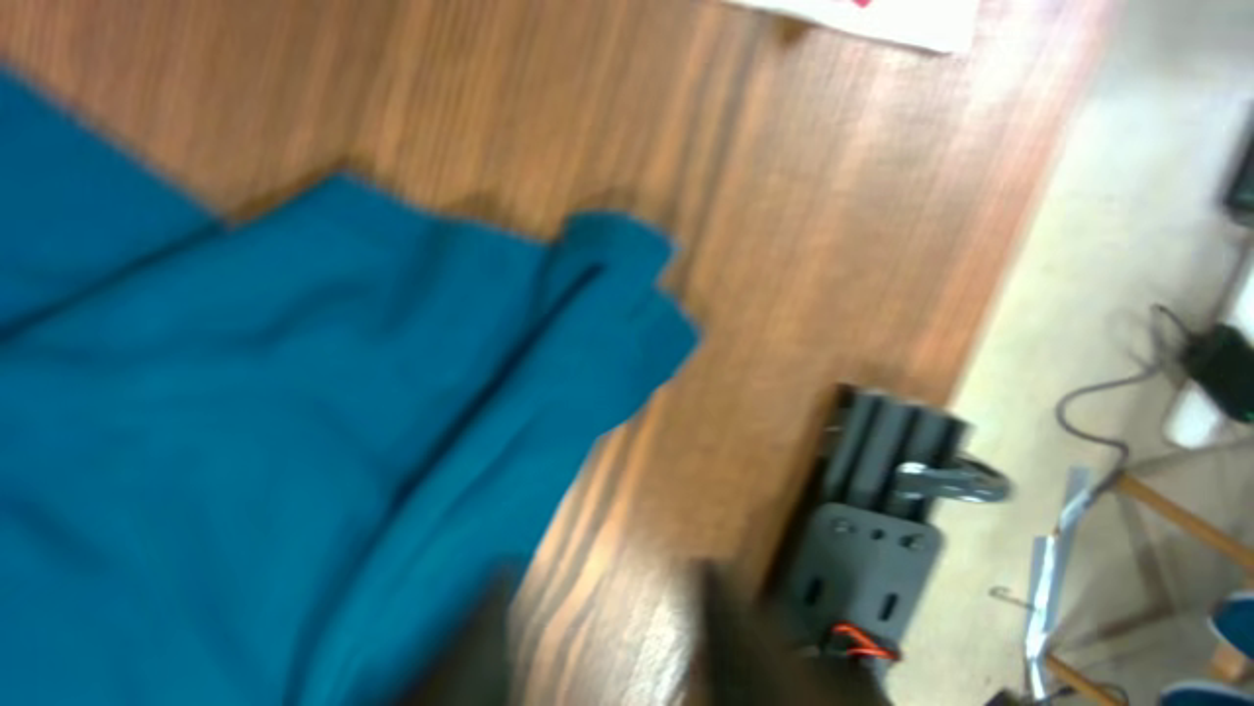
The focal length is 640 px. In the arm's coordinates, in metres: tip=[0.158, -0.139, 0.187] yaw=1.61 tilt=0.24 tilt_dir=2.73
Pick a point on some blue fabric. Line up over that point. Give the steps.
Blue fabric: at (310, 399)
Spot straight below the gripper: (577, 344)
Offset right in the picture ≈ -0.118 m
Offset up in the picture ≈ -0.025 m
Picture right, in the arm's axes = (cos(yaw), sin(yaw)) = (cos(1.61), sin(1.61)) = (-0.039, 0.999)
Picture up, in the arm's axes = (-sin(yaw), cos(yaw)) = (-0.999, -0.039)
Move = offset right × picture right + offset up × picture up = -0.118 × (-0.039, 0.999) + (-0.025) × (-0.999, -0.039) = (0.030, -0.117) m
Target = tip + move = (0.158, -0.139) + (0.030, -0.117) = (0.188, -0.256) m
Distance to move = √(0.030² + (-0.117)²) = 0.121 m
Lined up to begin with (within 0.02 m)? 0.121 ≥ 0.02, so no
